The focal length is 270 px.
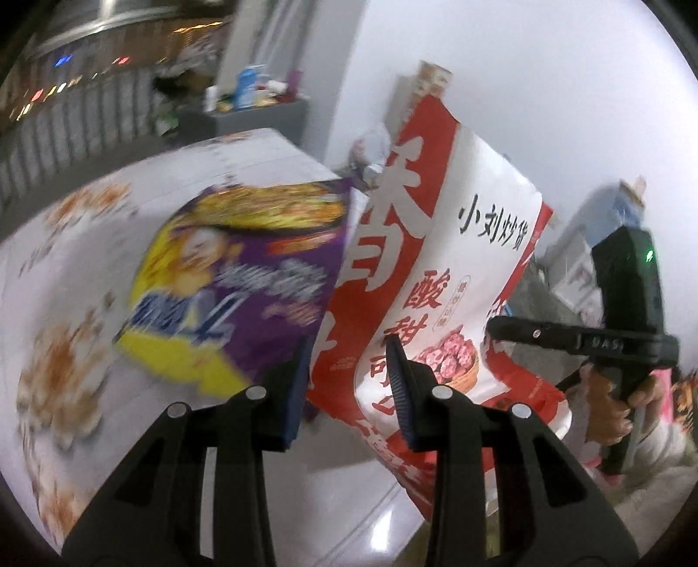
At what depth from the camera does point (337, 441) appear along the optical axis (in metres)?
0.163

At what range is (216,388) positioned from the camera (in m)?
0.161

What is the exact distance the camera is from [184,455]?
46mm

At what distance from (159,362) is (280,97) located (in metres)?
1.264

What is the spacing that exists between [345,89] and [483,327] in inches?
54.31

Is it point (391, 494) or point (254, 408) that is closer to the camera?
point (254, 408)

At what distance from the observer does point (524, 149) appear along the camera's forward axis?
3.842 feet

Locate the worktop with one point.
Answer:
[87,262]

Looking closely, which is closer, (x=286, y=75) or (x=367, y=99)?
(x=286, y=75)

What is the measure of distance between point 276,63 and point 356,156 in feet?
2.482

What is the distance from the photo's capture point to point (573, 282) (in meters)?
1.130

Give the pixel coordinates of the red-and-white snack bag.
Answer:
[441,271]

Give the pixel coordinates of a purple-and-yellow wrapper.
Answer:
(236,284)

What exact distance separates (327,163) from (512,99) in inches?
45.96

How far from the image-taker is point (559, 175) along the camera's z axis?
3.642ft

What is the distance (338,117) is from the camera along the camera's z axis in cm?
125.0

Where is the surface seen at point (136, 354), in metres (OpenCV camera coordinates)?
(-0.170, 0.062, 0.156)

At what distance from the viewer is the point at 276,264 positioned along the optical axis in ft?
0.672

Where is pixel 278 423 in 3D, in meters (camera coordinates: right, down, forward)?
(-0.019, 0.040, 0.063)
